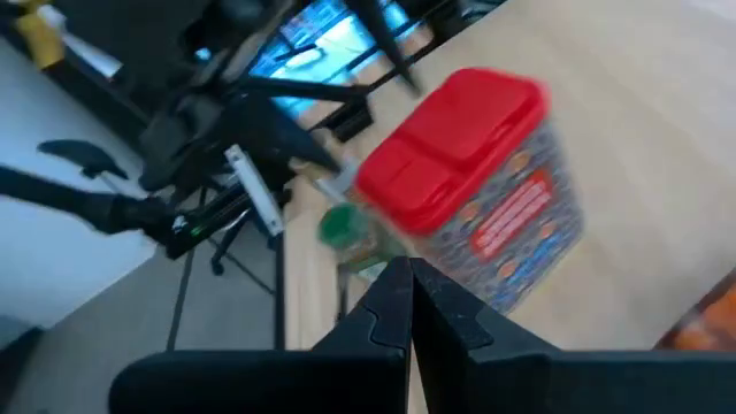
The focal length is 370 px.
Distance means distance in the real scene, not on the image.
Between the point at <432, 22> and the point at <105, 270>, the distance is 3.18 m.
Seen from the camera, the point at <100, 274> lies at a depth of 2.77 m.
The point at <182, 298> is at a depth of 2.09 m.
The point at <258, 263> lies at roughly 1.86 m from the camera.
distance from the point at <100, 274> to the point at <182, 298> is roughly 1.20 m
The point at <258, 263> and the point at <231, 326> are 0.32 m apart.
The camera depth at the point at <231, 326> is 1.70 m.
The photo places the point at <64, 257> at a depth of 2.61 m.
